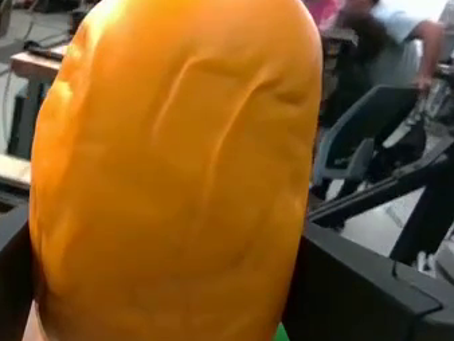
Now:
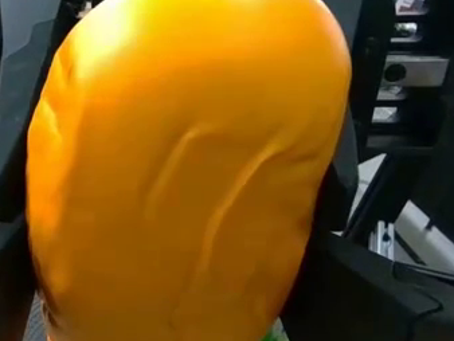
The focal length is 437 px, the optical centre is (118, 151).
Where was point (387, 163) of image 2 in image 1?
[424, 196]
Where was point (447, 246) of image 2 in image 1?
out of view
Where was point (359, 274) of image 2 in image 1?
on the gripper
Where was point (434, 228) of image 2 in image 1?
out of view
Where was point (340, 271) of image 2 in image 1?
on the gripper
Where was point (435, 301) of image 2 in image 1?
on the gripper
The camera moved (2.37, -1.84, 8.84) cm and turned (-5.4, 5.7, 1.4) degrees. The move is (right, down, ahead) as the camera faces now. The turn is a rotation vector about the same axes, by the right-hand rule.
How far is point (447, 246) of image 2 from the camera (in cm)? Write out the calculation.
Match in image 1: out of view, so can't triangulate
Estimated depth ~ 258.0 cm
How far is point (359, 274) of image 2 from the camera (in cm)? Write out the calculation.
Match in image 1: it moves with the camera, so can't triangulate
Estimated depth ~ 7.0 cm
